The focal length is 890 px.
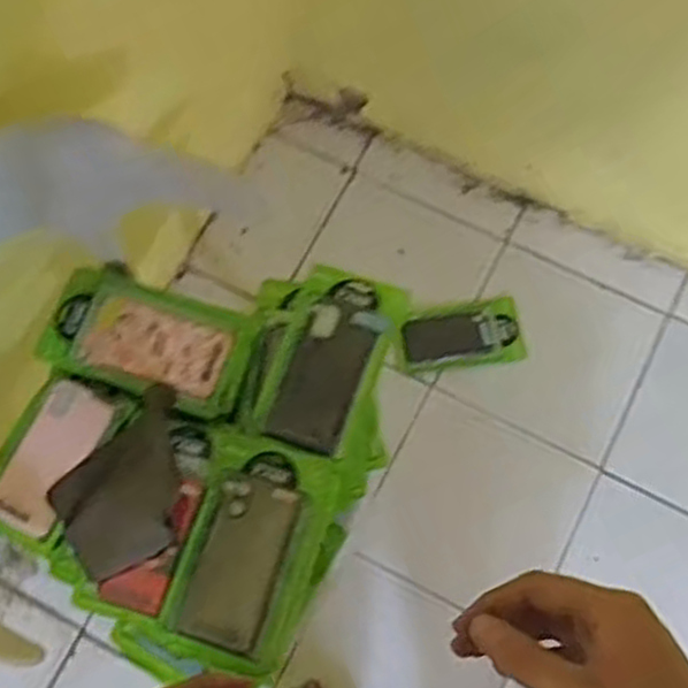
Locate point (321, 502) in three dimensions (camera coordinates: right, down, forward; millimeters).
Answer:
(-22, 155, 865)

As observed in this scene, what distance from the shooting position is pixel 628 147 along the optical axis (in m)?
1.371

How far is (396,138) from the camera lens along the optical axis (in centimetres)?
157.8

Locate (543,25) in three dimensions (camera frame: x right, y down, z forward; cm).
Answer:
(28.2, -44.9, 128.4)

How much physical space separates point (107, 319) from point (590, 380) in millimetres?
825

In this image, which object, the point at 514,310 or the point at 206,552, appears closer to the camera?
the point at 206,552

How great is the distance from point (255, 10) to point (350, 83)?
0.648 feet

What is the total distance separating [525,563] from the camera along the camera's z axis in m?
1.357

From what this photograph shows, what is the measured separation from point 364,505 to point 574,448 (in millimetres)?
351

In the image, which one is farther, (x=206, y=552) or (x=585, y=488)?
(x=585, y=488)

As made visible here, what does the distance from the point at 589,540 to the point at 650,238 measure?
50.4 centimetres

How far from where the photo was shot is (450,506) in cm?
137.6

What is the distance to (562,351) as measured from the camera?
1.457m

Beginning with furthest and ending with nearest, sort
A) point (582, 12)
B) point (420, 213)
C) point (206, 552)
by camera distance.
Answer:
point (420, 213) > point (582, 12) > point (206, 552)

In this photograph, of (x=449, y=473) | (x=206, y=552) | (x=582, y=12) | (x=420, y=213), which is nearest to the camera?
(x=206, y=552)

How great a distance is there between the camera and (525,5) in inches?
50.16

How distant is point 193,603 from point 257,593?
0.062m

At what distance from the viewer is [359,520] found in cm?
134.5

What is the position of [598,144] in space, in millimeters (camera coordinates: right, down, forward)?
(392, -307, 1397)

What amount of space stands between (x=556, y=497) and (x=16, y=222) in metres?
0.910

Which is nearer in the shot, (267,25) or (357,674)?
(357,674)

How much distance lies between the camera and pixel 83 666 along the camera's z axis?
129.7 centimetres

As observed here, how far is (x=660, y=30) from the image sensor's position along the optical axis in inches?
46.53
